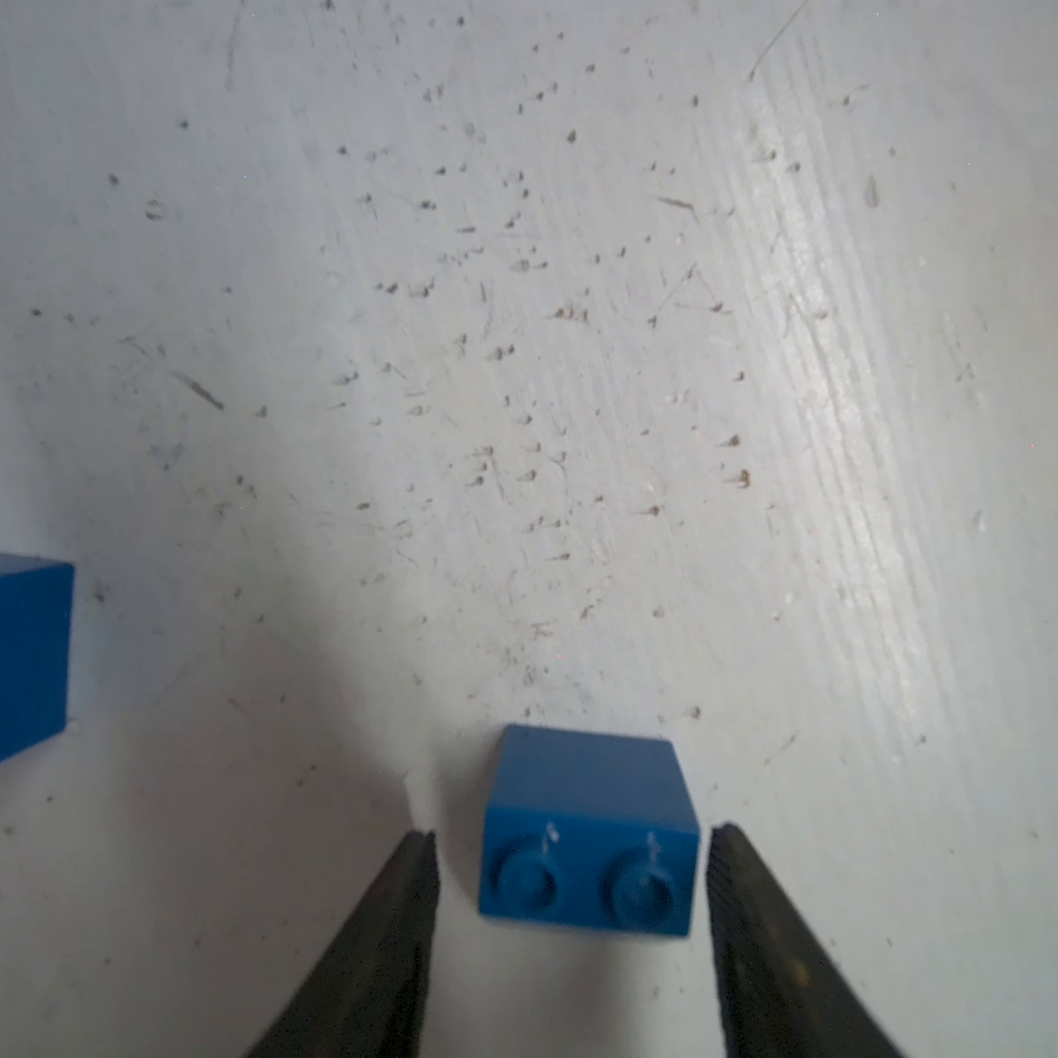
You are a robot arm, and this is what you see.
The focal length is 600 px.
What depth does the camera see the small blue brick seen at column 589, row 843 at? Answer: Roughly 0.09 m from the viewpoint.
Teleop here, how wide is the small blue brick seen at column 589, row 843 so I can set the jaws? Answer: 0.03 m wide.
